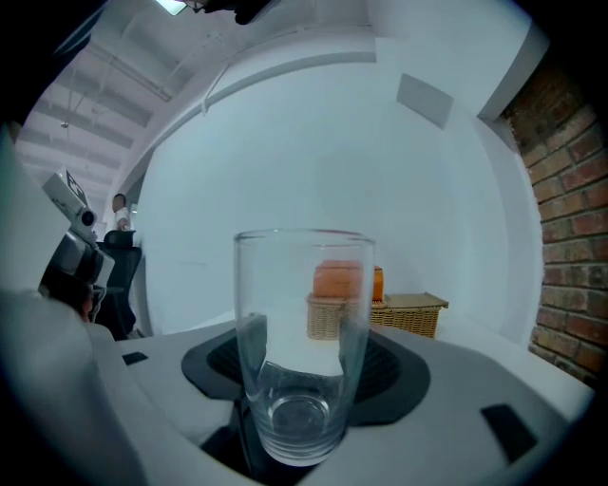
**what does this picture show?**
it's a wide fisheye view of a clear glass up close, with woven baskets and an orange item behind it in a white room.

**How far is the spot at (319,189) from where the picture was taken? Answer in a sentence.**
It's roughly 435 millimeters from the lens.

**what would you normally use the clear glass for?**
it's normally used for drinking things like water or juice.

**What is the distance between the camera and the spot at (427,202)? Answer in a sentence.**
It's roughly 344 millimeters from the lens.

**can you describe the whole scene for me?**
a clear, empty-looking drinking glass is right in front of the camera, by a dark gripper, with a pale surface below. behind it are woven baskets with something orange, against a plain white wall with brickwork off to the right. on the left there's some white and black equipment and a beamed white ceiling.

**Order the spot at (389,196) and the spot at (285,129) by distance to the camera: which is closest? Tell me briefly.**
Looks like the spot at (389,196).

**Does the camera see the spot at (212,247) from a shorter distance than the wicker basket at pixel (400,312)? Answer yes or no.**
No

